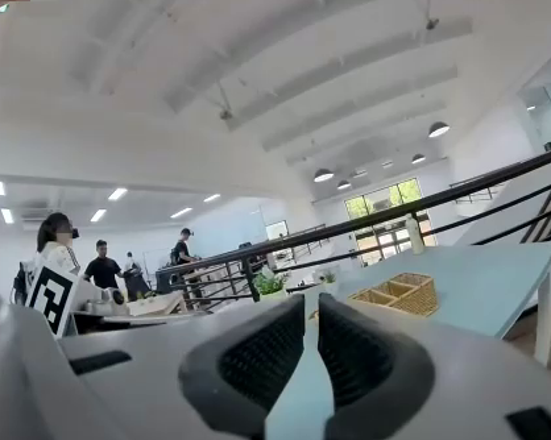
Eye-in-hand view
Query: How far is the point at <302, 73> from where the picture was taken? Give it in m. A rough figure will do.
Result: 3.1 meters
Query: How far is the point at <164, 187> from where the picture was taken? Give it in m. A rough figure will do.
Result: 2.9 meters
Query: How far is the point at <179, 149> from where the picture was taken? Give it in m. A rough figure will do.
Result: 3.2 meters
